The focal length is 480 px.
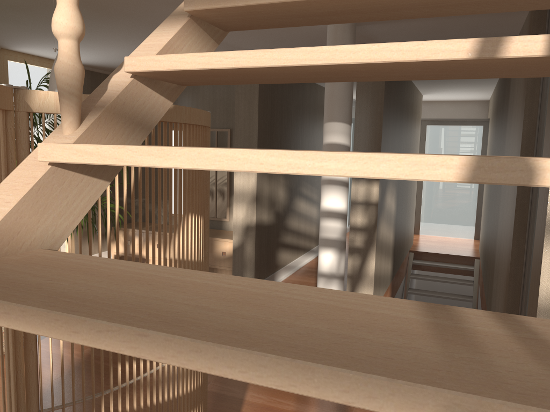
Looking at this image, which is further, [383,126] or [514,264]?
[383,126]

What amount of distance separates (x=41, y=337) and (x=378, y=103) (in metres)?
3.38

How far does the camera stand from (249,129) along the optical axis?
467 centimetres

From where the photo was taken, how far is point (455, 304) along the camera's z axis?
9042mm

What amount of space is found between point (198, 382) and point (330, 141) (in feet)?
6.91

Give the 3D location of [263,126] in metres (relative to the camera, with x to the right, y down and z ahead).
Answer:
(-0.11, -0.79, 4.78)

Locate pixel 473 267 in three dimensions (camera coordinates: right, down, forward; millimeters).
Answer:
(2884, 894, 6921)

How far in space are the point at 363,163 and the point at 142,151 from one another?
0.32 metres

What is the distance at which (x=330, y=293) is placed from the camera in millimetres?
574

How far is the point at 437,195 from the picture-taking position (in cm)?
856

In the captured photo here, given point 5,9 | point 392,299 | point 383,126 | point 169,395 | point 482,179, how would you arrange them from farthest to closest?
point 383,126, point 5,9, point 169,395, point 392,299, point 482,179

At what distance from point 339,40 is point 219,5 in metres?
2.38

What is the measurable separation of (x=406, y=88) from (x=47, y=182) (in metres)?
5.31

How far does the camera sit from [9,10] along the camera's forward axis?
3.24 meters

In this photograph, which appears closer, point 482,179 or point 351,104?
point 482,179

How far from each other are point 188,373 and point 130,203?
5.30 m

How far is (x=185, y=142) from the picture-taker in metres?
1.46

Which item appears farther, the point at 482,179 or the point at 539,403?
the point at 482,179

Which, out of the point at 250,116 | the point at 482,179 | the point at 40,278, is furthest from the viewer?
the point at 250,116

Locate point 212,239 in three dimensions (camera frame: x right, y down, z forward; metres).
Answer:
(-0.72, 0.39, 5.54)

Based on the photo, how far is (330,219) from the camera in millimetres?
3424

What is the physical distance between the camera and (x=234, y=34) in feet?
12.4

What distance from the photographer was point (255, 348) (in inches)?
16.3
